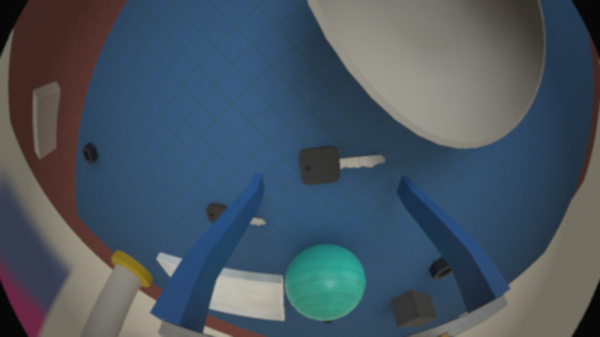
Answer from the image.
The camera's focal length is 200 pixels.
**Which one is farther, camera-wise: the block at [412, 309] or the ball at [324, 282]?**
The block is the more distant one.

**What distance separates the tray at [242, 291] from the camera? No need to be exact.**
23 centimetres.

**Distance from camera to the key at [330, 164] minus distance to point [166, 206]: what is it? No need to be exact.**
-3 centimetres.

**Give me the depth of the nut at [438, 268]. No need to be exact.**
Maybe 18 centimetres.

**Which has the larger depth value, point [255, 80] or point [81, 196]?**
Point [81, 196], I'd say.

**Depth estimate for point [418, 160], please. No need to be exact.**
I'd estimate 12 centimetres.

